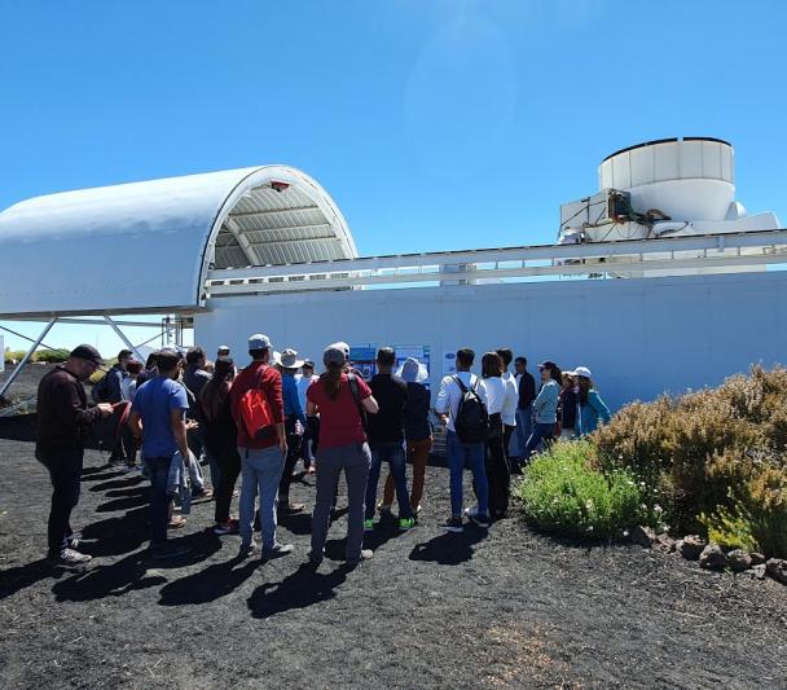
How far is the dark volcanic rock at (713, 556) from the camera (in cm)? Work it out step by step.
Edges: (698, 559), (727, 559)
True size ≈ 23.9 cm
Size in pixels = 727 - 698 = 29 px
Focal length ≈ 640 px
Depth = focal length * true size / size in pixels = 640 * 23.9 / 29 = 527.4 cm
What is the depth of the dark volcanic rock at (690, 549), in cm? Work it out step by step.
Edges: (675, 545), (705, 545)
True size ≈ 26.3 cm
Size in pixels = 705 - 675 = 30 px
Depth = focal length * true size / size in pixels = 640 * 26.3 / 30 = 561.1 cm
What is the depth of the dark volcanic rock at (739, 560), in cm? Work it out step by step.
Edges: (727, 560), (752, 560)
True size ≈ 20.3 cm
Size in pixels = 752 - 727 = 25 px
Depth = focal length * true size / size in pixels = 640 * 20.3 / 25 = 519.7 cm
